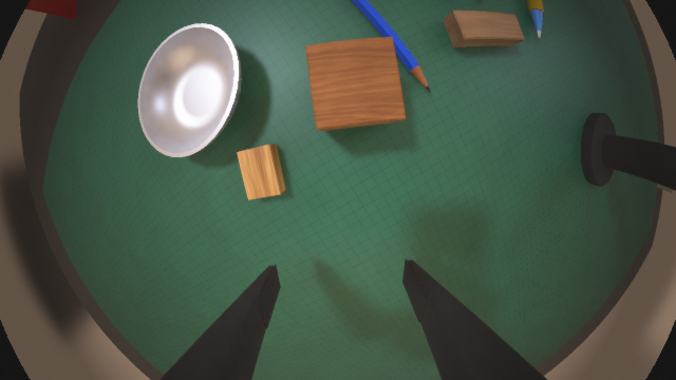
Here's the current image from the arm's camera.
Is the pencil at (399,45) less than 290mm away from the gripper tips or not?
yes

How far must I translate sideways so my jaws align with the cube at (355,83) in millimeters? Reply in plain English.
It's 7mm to the right.

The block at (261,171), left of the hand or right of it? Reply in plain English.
Left, as far as I can tell.

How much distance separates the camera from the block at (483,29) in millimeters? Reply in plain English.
It's 110mm away.

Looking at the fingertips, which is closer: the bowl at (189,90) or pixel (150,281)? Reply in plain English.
Looks like the bowl at (189,90).

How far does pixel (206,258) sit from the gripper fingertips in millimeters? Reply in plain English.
141mm.

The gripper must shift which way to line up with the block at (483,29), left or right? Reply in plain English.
The block at (483,29)? right.

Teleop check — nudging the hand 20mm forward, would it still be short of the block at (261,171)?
yes

